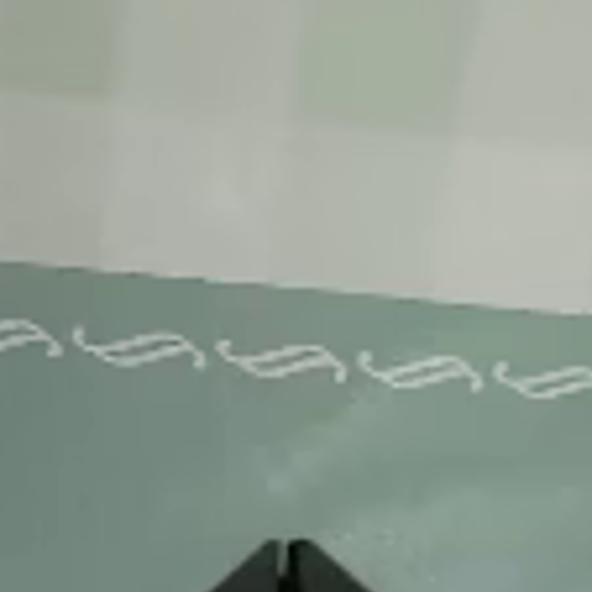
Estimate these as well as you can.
Input: How far apart, point to point, are the surface at [327, 243] and the surface at [191, 322]?
Output: 41 millimeters
Input: what depth is the surface at [327, 243] at
Output: 311 millimeters
Input: what depth is the surface at [568, 39] at
Output: 303 millimeters
Input: Could you estimate how far the surface at [23, 421] is from the camera?
Output: 310 millimeters
